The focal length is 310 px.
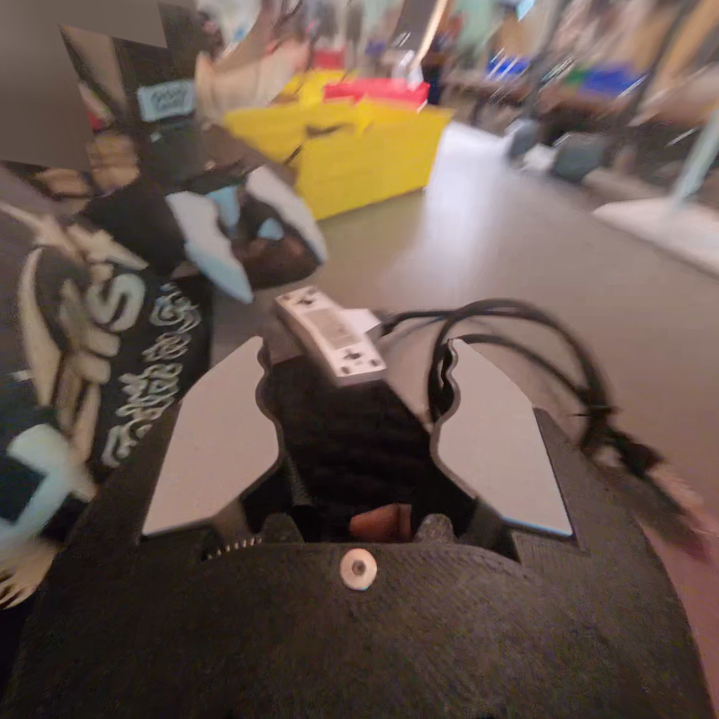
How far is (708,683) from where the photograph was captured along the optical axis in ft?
0.42

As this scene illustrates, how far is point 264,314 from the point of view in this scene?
0.29m

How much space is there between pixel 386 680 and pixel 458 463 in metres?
0.04

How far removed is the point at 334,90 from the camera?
2.775 feet

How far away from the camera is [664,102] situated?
1.34 m

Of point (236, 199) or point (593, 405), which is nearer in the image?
point (593, 405)

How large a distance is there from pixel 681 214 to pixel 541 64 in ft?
1.81

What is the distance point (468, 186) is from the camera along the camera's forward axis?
557 millimetres

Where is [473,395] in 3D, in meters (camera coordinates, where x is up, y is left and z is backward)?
(-0.011, -0.035, -0.093)

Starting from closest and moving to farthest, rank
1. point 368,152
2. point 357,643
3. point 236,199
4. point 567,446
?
point 357,643, point 567,446, point 236,199, point 368,152

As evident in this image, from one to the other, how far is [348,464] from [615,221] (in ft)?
1.81

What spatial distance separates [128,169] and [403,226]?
329.8 centimetres

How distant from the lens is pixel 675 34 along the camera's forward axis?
1.07m

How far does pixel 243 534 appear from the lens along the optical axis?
68 millimetres

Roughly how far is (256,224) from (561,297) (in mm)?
312

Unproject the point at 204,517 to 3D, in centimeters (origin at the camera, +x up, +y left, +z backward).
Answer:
(-3.1, 3.1, -6.1)

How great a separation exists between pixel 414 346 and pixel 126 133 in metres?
0.27

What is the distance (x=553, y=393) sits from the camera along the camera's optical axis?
0.766ft

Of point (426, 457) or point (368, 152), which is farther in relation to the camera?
point (368, 152)

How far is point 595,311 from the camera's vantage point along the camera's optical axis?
0.30 meters

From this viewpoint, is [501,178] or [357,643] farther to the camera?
[501,178]

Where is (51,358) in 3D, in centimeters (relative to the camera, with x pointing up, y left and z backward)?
(0.1, 18.8, -18.7)

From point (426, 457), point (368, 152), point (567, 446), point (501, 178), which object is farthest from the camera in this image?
point (501, 178)
